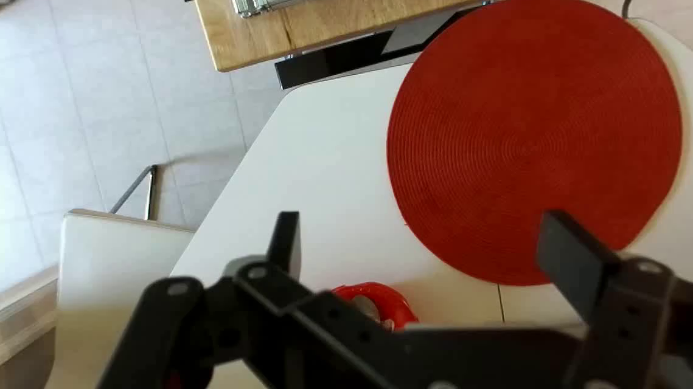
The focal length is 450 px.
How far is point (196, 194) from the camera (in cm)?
141.6
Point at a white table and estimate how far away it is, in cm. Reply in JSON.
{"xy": [341, 146], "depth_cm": 58.0}
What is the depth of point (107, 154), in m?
1.404
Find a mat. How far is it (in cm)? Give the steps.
Position in the image: (531, 140)
Edge pixels: (397, 200), (668, 73)
Span in pixels = √((668 − 397)² + (200 − 73)²) = 299 px
Actual span ≈ 36.7 cm
Depth = focal length × actual span / span in pixels = 450 × 36.7 / 299 = 55.2 cm
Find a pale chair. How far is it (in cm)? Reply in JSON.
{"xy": [122, 250], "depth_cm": 82.4}
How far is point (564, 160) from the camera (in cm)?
56.8
